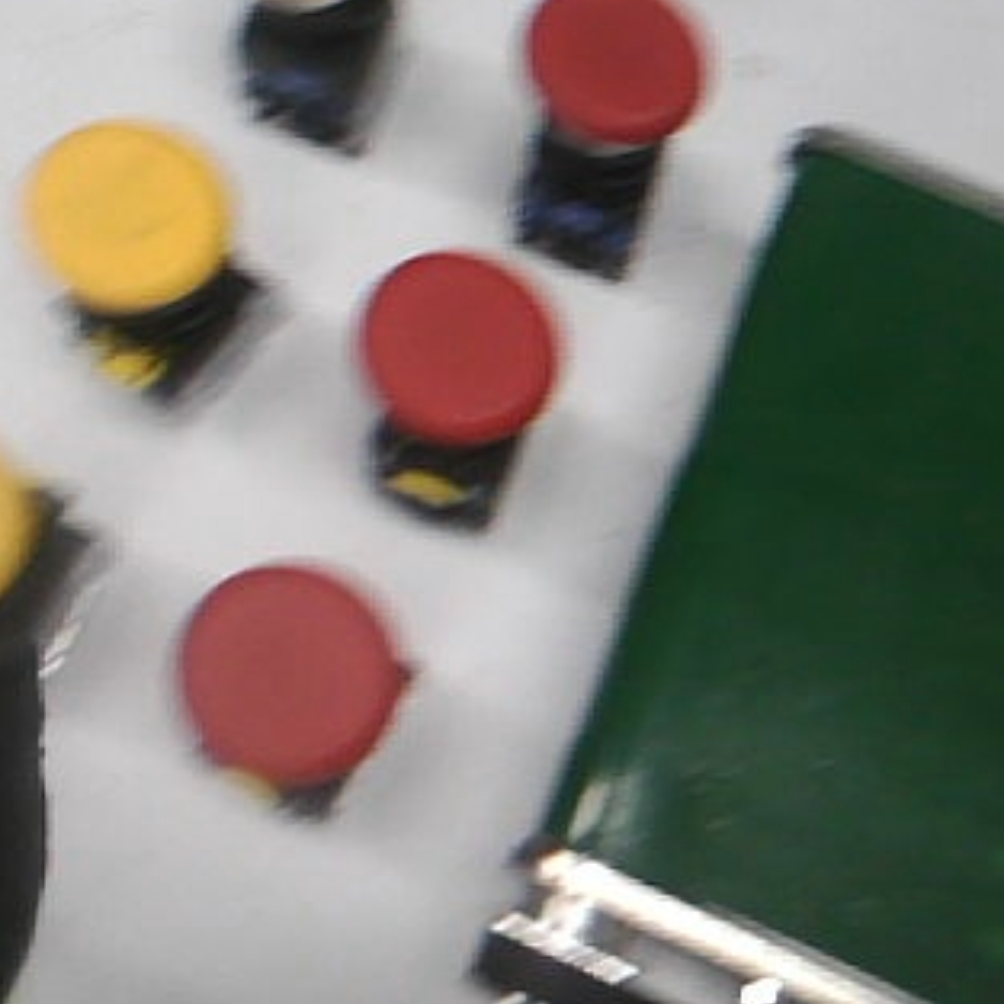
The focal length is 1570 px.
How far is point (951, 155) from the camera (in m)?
0.389
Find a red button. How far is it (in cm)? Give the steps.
Location: (614, 52)
Edge pixels: (530, 59), (700, 59)
Size in pixels = 700 - 530 = 170 px
True size ≈ 3.4 cm
Distance = focal length × true size / size in pixels = 1570 × 3.4 / 170 = 31.4 cm
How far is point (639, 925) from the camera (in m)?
0.262
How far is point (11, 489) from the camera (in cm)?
27.1
